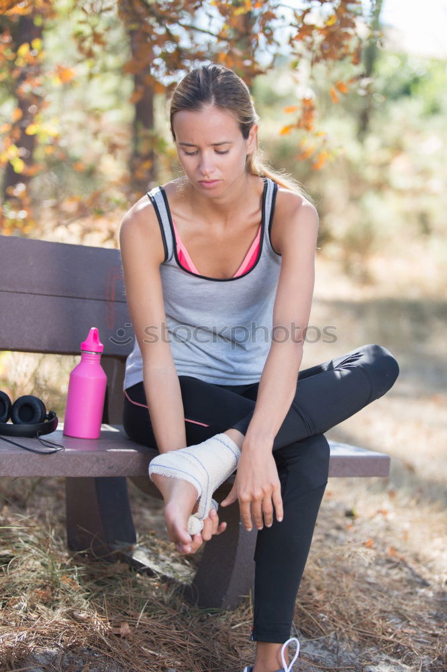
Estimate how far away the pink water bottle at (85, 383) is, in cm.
416.4
